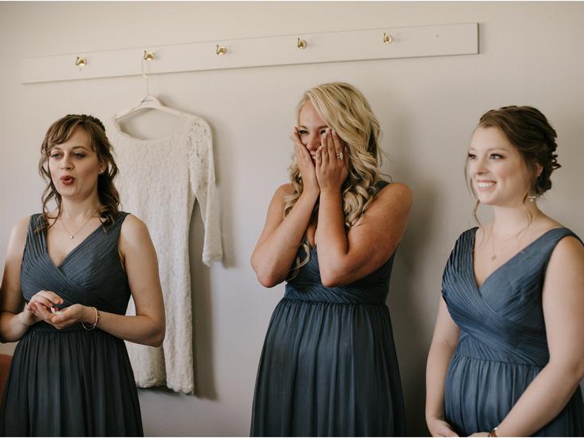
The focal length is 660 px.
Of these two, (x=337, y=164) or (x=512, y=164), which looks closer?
(x=512, y=164)

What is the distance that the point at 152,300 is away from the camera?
1980 millimetres

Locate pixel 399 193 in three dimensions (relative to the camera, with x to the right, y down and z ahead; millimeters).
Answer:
(329, -79, 2000)

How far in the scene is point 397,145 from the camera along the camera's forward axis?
2347mm

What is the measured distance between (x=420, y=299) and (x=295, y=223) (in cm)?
64

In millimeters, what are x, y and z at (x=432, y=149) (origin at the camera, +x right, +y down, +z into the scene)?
(496, -247, 2302)

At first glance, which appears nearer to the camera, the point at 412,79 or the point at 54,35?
the point at 412,79

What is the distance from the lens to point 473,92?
224 centimetres

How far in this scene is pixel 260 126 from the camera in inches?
99.8

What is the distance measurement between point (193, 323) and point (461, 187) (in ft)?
3.91

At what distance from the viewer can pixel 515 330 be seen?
1635 millimetres

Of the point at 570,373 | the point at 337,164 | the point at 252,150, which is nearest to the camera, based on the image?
the point at 570,373

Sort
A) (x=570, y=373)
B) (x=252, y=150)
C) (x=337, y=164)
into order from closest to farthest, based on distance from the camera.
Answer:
1. (x=570, y=373)
2. (x=337, y=164)
3. (x=252, y=150)

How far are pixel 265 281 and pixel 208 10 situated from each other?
1.20 metres

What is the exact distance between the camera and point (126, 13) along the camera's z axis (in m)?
2.73

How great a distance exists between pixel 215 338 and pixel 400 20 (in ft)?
4.62

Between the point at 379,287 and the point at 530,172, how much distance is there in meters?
0.60

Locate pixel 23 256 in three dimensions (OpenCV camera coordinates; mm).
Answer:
(-828, 116, 2035)

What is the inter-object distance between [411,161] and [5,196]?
1.80m

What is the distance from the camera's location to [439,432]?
1.74 meters

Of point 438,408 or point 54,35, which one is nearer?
point 438,408

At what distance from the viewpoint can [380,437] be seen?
195cm

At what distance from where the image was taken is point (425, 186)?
2.33 m
